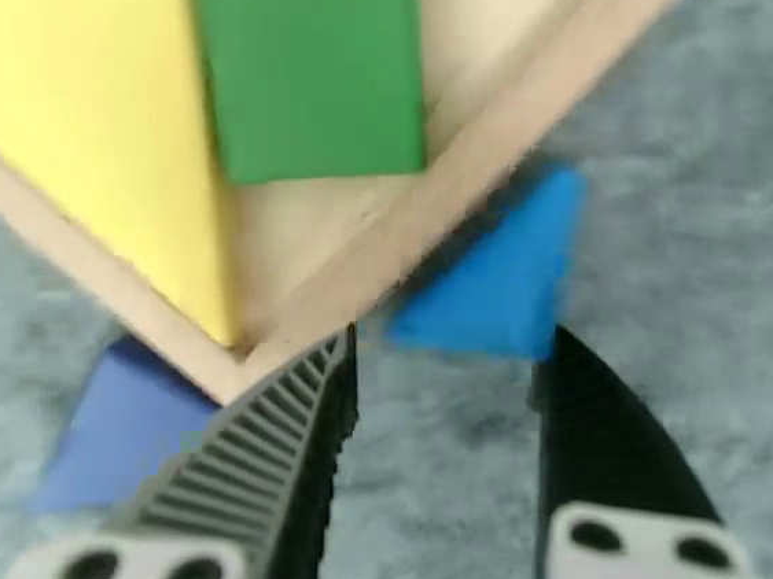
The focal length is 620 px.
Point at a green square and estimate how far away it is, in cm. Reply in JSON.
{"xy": [313, 63], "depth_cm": 10.5}
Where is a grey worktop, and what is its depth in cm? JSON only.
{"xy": [724, 201], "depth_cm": 11.7}
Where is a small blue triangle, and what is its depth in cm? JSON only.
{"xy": [497, 276], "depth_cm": 11.3}
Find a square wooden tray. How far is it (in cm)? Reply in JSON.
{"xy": [532, 132], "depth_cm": 10.9}
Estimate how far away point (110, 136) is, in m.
0.113
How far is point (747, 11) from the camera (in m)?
0.108
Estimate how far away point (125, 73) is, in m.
0.110
